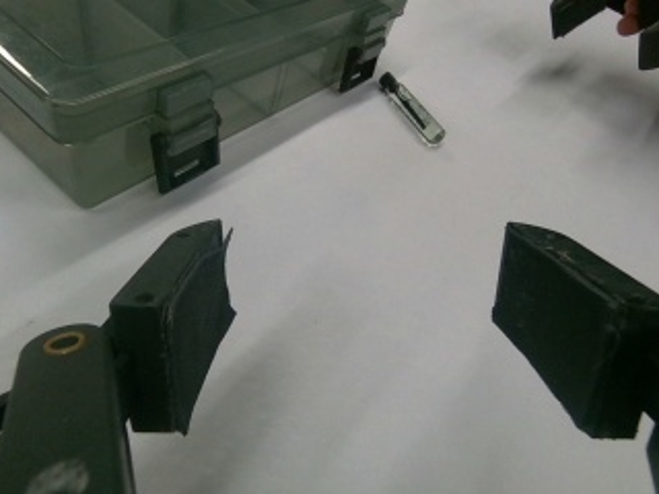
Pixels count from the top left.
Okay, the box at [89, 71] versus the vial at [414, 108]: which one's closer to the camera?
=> The box
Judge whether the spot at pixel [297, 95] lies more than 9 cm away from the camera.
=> Yes
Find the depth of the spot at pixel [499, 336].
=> 17.3 cm
